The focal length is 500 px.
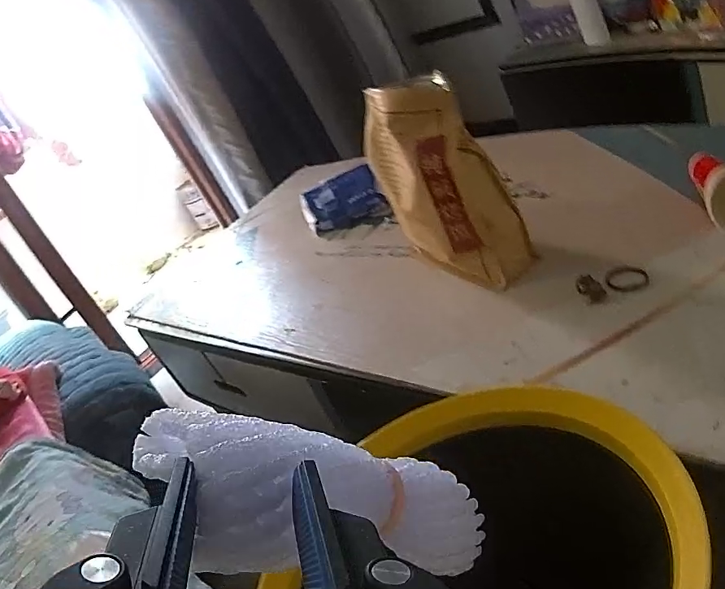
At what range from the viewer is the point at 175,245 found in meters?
2.948

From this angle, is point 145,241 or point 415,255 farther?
point 145,241

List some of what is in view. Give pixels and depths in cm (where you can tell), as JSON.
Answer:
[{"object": "white foam fruit net", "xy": [249, 504]}, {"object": "brown paper bag", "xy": [444, 194], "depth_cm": 55.0}, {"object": "low table", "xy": [696, 340]}, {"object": "yellow-rimmed black trash bin", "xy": [688, 535]}, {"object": "blue tissue pack", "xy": [343, 198], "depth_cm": 94.9}]

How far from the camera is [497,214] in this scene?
57.0 centimetres

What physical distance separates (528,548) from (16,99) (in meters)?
2.520

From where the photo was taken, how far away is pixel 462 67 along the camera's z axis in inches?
81.66

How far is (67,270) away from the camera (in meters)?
1.619

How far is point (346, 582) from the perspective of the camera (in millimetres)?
72

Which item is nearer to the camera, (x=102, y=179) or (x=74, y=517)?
(x=74, y=517)

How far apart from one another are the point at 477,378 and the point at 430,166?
230 mm

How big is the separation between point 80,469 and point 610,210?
2.397 feet

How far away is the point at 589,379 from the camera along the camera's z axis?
426 millimetres

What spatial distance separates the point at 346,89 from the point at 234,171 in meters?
0.685

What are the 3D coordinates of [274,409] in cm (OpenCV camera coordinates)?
(-15.5, 20.6, 86.4)

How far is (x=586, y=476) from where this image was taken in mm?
302

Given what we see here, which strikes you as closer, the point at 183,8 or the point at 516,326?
the point at 516,326

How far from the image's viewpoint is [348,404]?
0.629 meters

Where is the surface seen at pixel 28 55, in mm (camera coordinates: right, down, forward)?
(-1499, -1230, 1809)
